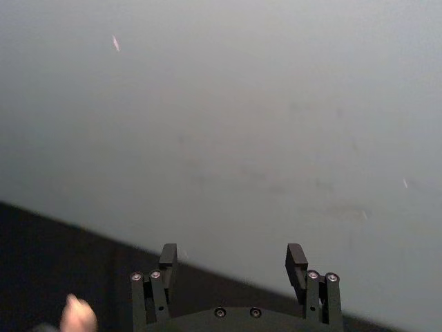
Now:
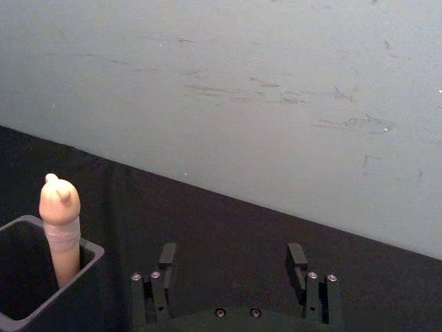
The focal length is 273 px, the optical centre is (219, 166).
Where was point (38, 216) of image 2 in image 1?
[44, 301]
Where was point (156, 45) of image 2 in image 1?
[159, 139]
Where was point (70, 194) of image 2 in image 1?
[86, 316]
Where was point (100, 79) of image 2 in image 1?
[109, 165]
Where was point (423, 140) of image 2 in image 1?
[398, 224]
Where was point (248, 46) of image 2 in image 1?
[238, 143]
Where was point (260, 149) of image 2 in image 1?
[253, 229]
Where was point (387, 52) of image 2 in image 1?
[355, 150]
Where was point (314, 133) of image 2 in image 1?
[301, 217]
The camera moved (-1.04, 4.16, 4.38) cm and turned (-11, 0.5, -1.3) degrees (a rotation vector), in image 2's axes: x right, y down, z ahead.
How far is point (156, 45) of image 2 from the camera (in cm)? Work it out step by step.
Same point in image 1: (159, 139)
Lens distortion: small
Without the rotation = (159, 139) rotated by (11, -0.5, 1.3) degrees = (155, 83)
Shift in y = 83 - 45 = 38 px
Pixels from centre = 83 - 166 = -83 px
Depth = (focal length × move down - pixels from centre × move ahead) / shift = (273 × 4.16 - (-83) × 4.38) / 38 = (1135.68 - (-363.54)) / 38 = 1499.22 / 38 = 39.5 cm
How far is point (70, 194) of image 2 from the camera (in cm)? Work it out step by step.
Same point in image 1: (86, 316)
Lens distortion: small
Without the rotation = (86, 316) rotated by (11, -0.5, 1.3) degrees = (91, 251)
Shift in y = 251 - 194 = 57 px
Pixels from centre = 251 - 166 = 85 px
Depth = (focal length × move down - pixels from centre × move ahead) / shift = (273 × 4.16 - 85 × 4.38) / 57 = (1135.68 - 372.3) / 57 = 763.38 / 57 = 13.4 cm
